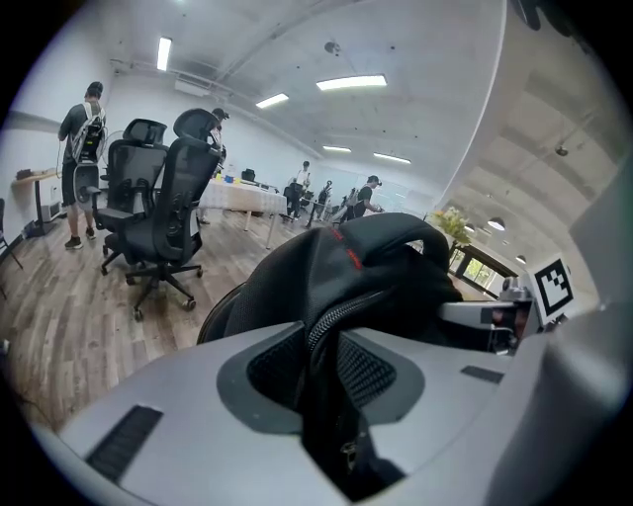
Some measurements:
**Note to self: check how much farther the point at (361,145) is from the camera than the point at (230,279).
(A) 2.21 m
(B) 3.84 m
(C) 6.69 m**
B

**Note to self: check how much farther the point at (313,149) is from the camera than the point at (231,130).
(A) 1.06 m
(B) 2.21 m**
B

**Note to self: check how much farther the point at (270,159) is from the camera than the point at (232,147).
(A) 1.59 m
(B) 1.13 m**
B

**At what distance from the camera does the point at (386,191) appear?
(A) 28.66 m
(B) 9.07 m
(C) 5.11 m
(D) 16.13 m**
C

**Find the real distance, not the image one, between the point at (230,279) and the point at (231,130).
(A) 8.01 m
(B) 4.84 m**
B

